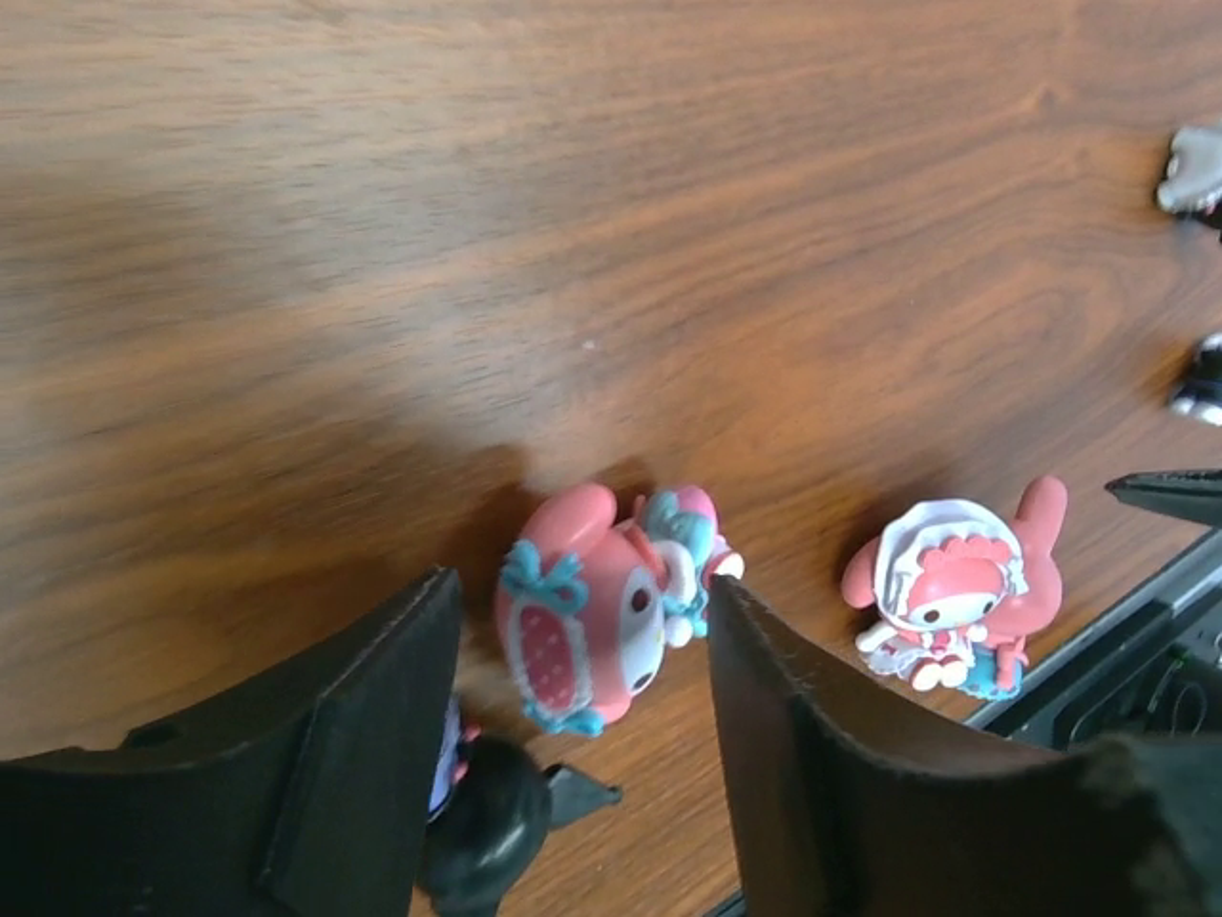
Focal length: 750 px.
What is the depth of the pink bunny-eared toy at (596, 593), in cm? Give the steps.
Actual size ≈ 4.2 cm
Edge pixels: (523, 691), (643, 532)
Apparent size = √((643 - 523)² + (691 - 532)²) = 199 px
Depth = focal length × actual size / apparent size = 750 × 4.2 / 199 = 15.8 cm
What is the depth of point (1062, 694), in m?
0.38
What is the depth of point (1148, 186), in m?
0.29
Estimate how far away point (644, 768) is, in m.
0.22
